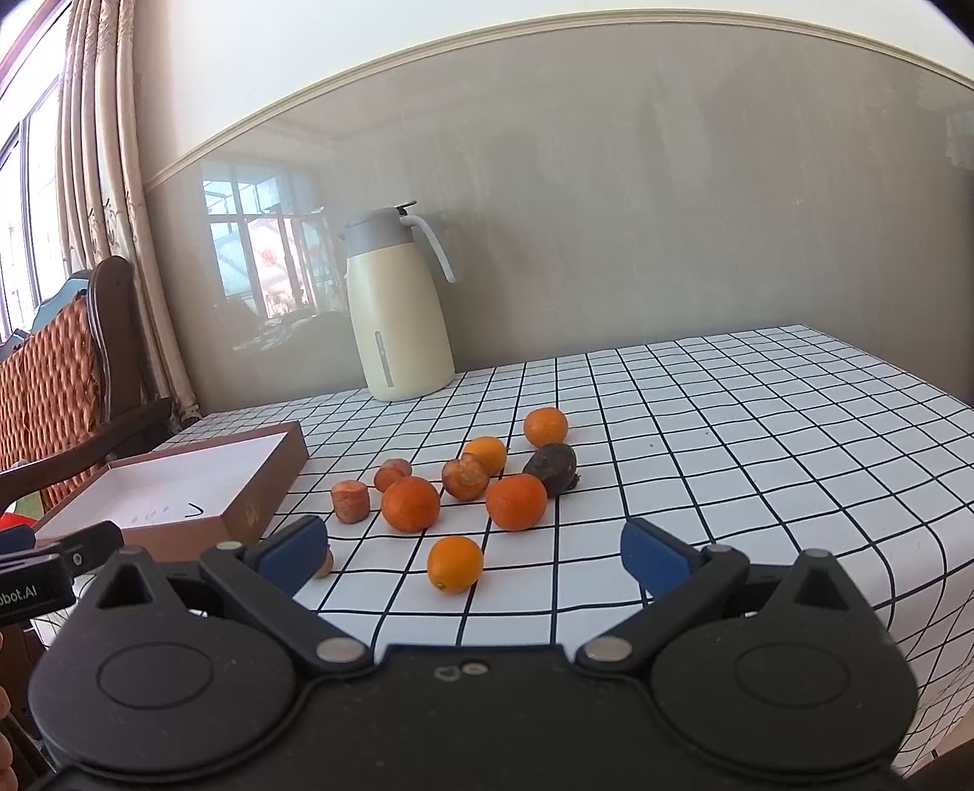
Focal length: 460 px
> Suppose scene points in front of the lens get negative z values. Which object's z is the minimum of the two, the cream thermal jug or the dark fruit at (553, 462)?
the cream thermal jug
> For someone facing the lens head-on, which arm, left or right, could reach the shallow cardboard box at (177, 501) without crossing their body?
right
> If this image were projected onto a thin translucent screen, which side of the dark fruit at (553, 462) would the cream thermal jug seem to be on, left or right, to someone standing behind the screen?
right
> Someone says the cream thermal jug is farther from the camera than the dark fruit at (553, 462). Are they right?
yes
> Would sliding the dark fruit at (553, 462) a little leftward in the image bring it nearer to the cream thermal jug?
yes
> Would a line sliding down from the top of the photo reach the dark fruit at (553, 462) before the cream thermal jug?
no
